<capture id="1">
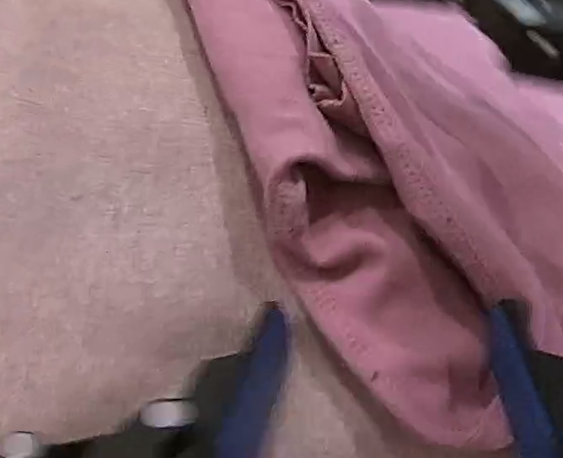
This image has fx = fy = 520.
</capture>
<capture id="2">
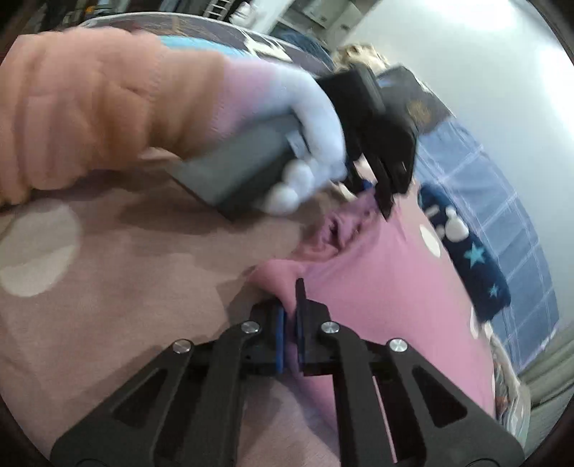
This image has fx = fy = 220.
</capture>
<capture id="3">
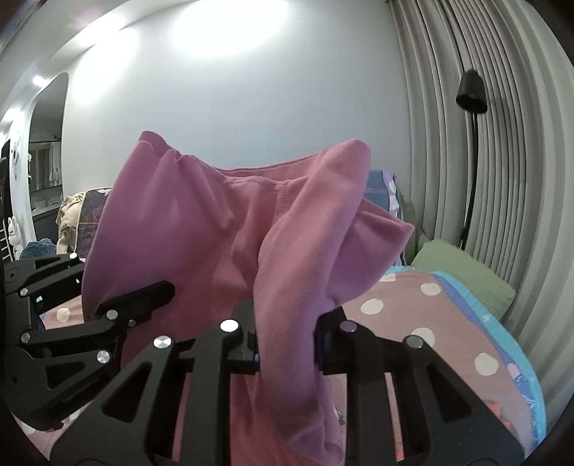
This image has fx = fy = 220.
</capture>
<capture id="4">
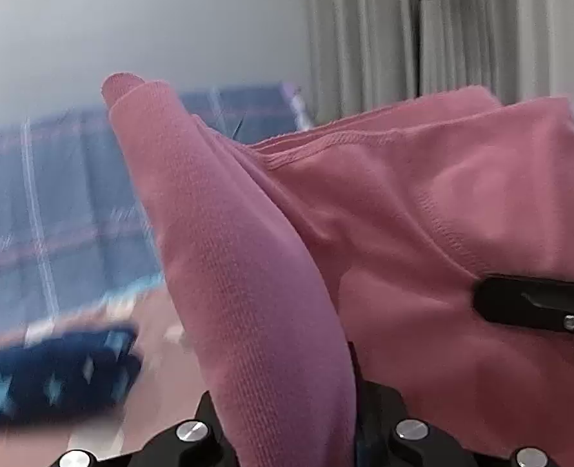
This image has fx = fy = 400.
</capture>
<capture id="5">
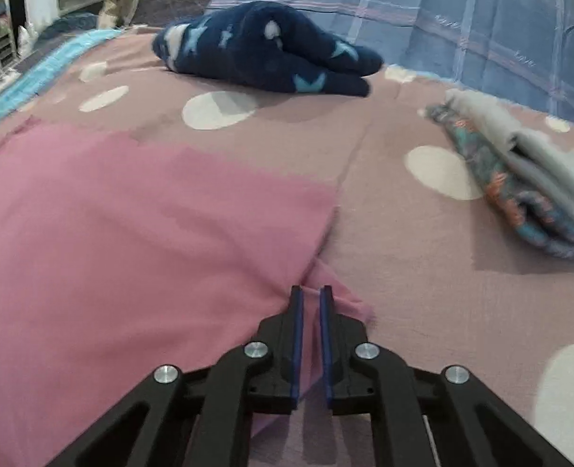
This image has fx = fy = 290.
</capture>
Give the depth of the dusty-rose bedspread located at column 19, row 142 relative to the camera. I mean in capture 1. 4.8 inches
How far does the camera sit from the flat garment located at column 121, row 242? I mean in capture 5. 5.7 inches
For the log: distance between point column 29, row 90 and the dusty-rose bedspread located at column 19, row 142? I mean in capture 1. 0.7 inches
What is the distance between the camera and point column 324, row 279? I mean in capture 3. 3.2 inches
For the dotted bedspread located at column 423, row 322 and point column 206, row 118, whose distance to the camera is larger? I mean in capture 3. point column 206, row 118
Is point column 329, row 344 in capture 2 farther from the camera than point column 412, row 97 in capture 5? no
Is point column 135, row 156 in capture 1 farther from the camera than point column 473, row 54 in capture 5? no
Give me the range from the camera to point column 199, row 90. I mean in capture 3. 41.6 inches
